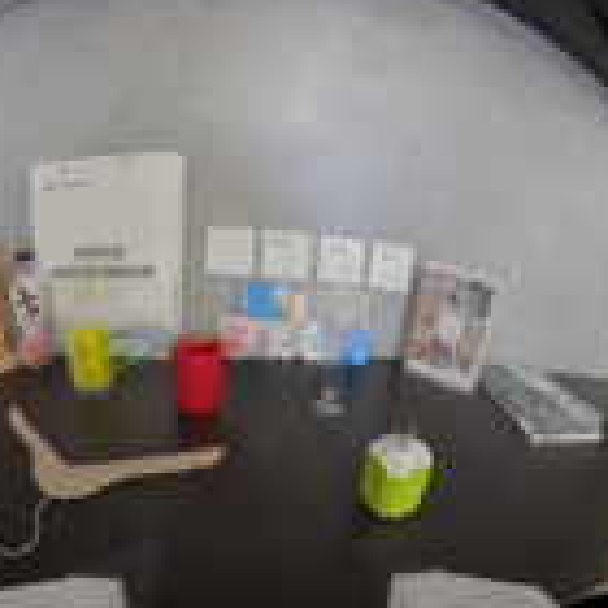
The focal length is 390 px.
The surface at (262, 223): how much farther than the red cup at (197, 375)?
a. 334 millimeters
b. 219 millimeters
b

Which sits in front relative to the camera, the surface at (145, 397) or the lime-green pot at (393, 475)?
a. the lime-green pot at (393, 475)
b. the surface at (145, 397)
a

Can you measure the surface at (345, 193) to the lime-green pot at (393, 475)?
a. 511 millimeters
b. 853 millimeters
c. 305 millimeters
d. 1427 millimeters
a

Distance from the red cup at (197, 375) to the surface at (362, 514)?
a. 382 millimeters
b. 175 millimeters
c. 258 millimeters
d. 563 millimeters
c

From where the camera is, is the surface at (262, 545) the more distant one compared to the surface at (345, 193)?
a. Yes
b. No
b

